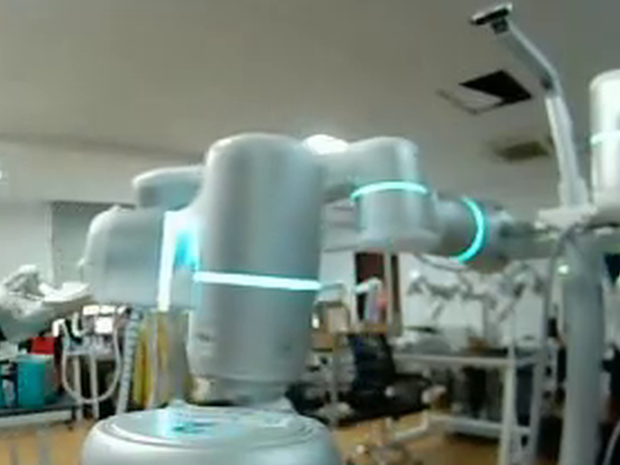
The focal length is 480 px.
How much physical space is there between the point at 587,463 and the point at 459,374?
2997 mm

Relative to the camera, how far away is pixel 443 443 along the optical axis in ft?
10.939

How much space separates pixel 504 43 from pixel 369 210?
18.62 inches

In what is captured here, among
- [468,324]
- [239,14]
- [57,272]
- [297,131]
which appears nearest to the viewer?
[239,14]

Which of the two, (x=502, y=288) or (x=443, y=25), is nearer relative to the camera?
(x=443, y=25)

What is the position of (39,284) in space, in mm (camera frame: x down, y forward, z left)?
(231, 2236, 1430)

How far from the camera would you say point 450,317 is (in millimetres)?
3679

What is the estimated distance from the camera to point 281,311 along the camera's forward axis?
0.346m

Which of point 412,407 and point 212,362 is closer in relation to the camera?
point 212,362

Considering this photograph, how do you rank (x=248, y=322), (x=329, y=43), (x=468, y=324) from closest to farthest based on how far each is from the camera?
(x=248, y=322), (x=329, y=43), (x=468, y=324)

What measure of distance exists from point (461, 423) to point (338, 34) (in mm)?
2869

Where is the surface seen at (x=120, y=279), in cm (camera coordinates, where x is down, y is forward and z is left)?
(4.4, 44.9, 18.9)

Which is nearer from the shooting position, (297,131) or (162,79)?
(162,79)

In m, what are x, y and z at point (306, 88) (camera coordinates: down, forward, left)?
(-1.042, 3.344, -0.007)

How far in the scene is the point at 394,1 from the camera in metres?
2.315

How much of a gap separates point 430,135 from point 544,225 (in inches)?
135.43

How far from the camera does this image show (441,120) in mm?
3860

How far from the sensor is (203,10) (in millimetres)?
2328

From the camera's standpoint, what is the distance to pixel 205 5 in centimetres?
228.9

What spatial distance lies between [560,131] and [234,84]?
258.2 cm

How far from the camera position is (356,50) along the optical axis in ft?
9.310

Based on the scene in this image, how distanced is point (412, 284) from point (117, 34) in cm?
276.3

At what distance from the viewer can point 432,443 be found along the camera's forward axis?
130.93 inches
